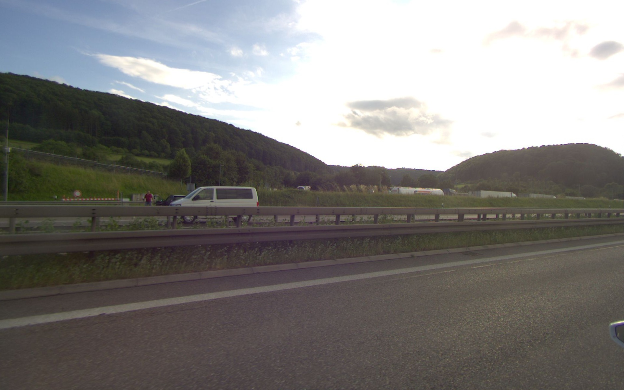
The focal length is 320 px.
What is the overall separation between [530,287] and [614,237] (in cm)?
1173

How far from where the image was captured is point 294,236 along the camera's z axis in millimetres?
7291

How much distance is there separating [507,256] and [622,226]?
14.8 m

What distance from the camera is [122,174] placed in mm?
48677

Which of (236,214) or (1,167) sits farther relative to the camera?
(1,167)

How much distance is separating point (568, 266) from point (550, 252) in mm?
2121

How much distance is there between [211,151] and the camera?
68764mm

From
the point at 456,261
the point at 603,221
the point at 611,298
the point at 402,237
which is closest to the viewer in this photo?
the point at 611,298

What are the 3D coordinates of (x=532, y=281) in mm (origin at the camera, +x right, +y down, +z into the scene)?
(4043, 1495, 5942)

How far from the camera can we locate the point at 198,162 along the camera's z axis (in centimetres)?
6530

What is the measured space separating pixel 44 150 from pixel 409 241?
52902mm

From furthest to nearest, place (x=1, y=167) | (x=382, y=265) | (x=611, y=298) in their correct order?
1. (x=1, y=167)
2. (x=382, y=265)
3. (x=611, y=298)

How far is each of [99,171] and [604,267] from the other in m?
54.1

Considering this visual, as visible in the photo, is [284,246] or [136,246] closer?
[136,246]

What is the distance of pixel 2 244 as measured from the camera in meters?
4.77

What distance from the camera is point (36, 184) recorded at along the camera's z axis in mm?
37159

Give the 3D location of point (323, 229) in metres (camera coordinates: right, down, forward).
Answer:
(0.21, 0.76, 7.80)

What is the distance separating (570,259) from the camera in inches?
328

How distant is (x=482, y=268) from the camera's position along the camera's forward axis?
23.2ft

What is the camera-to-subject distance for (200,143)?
70845mm

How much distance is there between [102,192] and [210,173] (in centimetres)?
2505

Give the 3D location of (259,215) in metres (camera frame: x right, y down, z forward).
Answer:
(-1.41, 0.44, 8.19)
